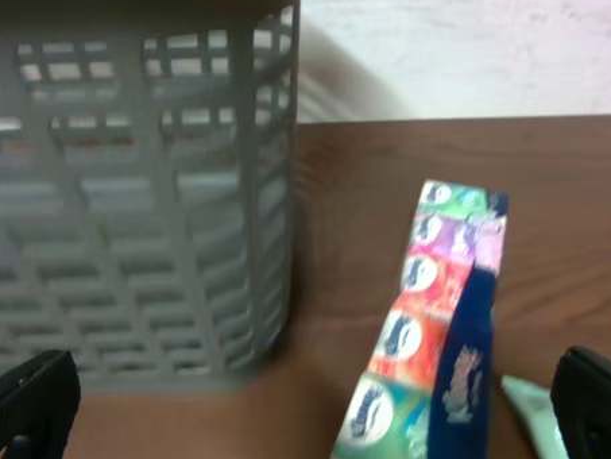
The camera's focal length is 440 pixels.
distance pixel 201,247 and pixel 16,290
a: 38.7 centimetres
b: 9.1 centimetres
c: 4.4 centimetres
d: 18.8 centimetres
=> b
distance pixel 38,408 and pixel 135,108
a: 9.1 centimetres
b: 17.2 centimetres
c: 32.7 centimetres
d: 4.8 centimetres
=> a
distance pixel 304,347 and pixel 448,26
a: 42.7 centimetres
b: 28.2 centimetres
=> a
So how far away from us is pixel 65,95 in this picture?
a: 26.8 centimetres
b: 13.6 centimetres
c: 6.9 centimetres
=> b
